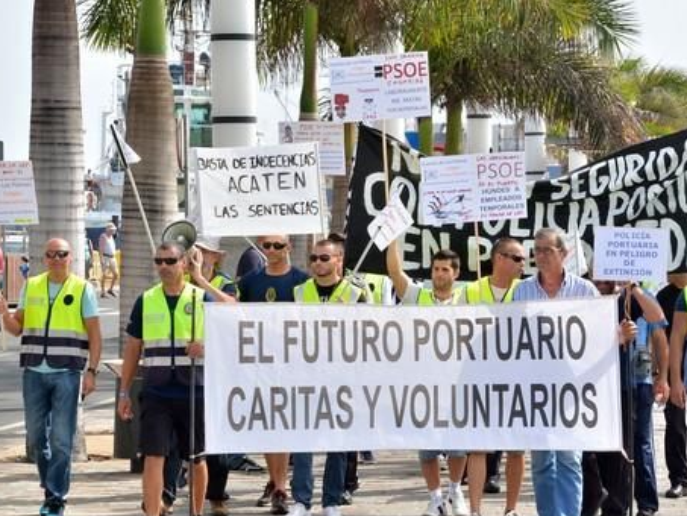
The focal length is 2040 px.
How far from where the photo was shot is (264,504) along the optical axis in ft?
44.1

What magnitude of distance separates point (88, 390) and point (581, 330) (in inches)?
129

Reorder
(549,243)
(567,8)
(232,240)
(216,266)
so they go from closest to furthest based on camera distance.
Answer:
(549,243)
(216,266)
(232,240)
(567,8)

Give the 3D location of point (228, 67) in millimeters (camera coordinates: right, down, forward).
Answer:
(-1052, -1737, 18585)

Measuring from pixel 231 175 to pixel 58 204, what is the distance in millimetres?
3033

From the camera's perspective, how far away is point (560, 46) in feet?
105

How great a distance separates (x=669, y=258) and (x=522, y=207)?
3.46ft

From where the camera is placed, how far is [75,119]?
16.8 meters

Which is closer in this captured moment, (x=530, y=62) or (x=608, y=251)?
(x=608, y=251)

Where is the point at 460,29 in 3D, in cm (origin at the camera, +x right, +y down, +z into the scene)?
(167, -327, 2912)

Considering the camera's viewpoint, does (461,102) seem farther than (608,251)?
Yes

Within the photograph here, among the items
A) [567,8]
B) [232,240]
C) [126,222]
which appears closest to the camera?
[126,222]

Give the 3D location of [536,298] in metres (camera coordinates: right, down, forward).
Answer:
(1.10, 0.23, 11.63)

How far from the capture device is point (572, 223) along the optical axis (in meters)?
15.0

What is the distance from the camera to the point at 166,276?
38.9 ft

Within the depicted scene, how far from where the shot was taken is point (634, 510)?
43.8 feet

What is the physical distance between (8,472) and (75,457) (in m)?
0.79

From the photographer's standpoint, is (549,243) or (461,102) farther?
(461,102)

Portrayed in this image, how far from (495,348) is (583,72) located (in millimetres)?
21359

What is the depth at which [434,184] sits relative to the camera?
13.6 m

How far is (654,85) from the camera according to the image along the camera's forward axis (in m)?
58.2

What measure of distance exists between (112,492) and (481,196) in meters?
3.33

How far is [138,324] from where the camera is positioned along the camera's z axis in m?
12.0
